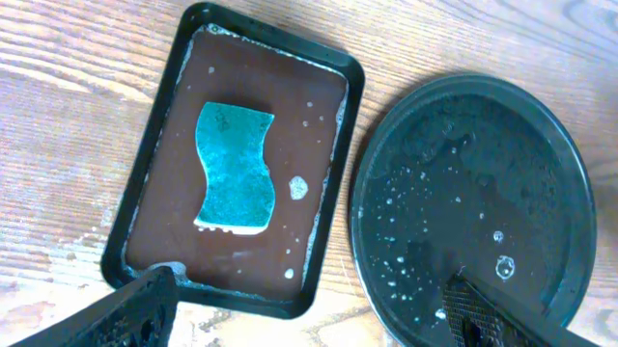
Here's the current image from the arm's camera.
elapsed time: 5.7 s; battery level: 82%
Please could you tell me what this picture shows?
It shows a teal wavy sponge-like piece in a rectangular black-rimmed tray, next to a round dark dish or tray on a wooden surface.
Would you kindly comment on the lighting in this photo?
The lighting is bright, with some washed-out areas on the surface near the lower left.
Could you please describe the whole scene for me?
A rectangular tray with a black rim and a brown inside sits on a wooden surface, holding a wavy teal sponge-like piece with a pale edge. Beside it is a round, dark, shallow dish or tray with a few light spots on it. Dark gripper parts can be seen at the bottom of the view.
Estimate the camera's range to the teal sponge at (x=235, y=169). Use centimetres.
30.0 cm
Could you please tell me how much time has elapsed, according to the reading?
The elapsed time is 5.7 s.
